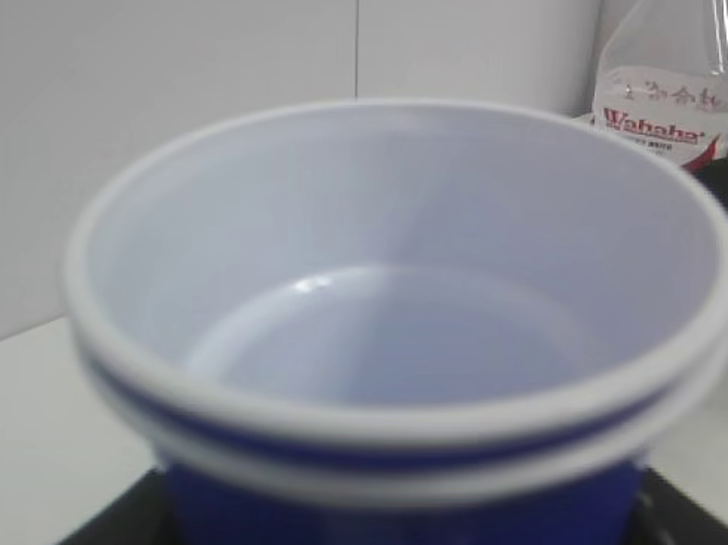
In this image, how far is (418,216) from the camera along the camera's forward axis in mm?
119

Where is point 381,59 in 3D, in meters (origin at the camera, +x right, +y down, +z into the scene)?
(0.013, -0.155, 0.534)

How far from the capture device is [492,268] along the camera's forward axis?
118mm

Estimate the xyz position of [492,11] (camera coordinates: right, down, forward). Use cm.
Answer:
(10.8, -22.0, 61.3)

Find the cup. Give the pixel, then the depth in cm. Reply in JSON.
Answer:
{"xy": [399, 533], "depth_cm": 6.4}

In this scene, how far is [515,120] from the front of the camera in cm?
11.2

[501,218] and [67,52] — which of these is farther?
[67,52]

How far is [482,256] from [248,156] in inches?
1.60

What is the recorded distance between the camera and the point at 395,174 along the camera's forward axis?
11.6 cm

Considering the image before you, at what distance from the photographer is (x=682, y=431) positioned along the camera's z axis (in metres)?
0.363

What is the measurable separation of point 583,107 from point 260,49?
45.9 cm

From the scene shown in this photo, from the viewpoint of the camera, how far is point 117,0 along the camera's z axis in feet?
1.236

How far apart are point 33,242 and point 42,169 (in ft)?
0.131

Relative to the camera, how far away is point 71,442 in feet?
1.112

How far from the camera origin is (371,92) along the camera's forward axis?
540mm

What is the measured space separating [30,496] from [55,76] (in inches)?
7.88

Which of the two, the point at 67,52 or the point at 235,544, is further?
the point at 67,52

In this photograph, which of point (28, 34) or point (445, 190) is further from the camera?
point (28, 34)
